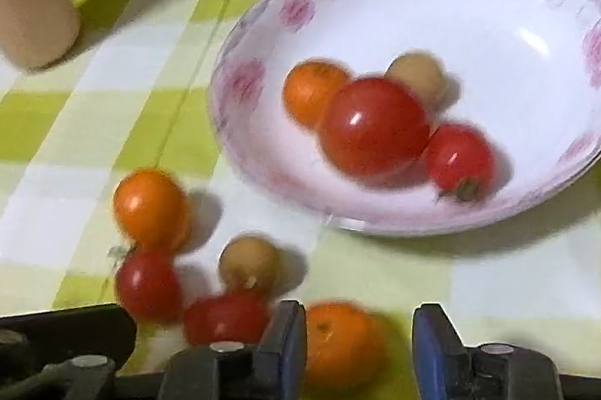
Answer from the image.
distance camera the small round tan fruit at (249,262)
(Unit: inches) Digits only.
8.8
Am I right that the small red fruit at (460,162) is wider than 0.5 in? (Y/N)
Y
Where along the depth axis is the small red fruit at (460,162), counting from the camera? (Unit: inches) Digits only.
8.8
